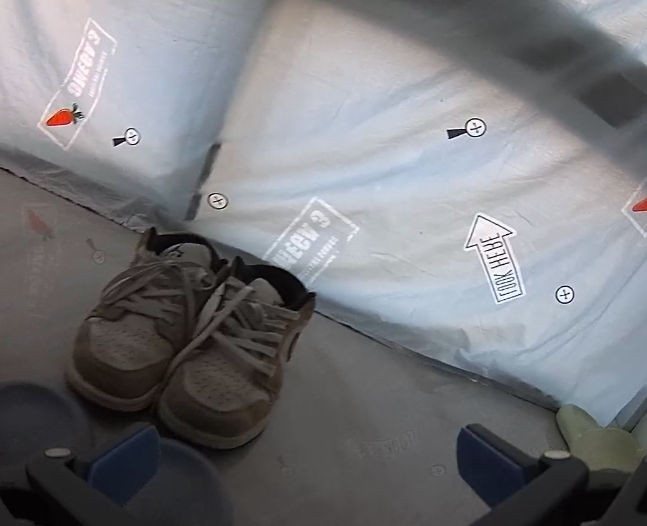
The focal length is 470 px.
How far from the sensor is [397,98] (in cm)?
60.0

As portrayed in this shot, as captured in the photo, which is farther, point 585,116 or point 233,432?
point 585,116

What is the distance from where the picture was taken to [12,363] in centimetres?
32.9

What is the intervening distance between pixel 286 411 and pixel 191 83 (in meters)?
0.474

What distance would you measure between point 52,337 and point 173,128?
1.285 ft

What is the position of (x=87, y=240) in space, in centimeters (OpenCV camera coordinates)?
(-31.7, -3.6, 57.2)

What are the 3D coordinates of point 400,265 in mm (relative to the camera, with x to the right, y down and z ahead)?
(112, 3, 670)

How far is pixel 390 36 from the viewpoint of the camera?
0.572 metres

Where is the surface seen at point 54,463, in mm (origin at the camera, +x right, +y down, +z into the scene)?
(-58, 41, 80)

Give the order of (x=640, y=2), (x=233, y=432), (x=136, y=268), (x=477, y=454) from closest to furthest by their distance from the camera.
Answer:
(x=477, y=454) < (x=233, y=432) < (x=136, y=268) < (x=640, y=2)

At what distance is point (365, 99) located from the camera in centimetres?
60.5

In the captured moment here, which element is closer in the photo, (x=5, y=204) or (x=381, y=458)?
(x=381, y=458)

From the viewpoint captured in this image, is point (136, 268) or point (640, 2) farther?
point (640, 2)

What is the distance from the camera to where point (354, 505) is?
0.364 m

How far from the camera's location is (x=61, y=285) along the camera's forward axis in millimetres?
458

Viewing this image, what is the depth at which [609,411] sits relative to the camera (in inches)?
27.35

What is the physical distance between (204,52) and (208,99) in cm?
7.2

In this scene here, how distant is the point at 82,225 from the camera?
0.603 meters

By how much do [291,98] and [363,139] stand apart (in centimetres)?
11.5

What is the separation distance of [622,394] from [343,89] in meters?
0.689

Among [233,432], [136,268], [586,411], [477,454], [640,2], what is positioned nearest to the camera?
[477,454]

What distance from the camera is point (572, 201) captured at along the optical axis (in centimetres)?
59.7

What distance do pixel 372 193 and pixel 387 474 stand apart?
0.385 meters
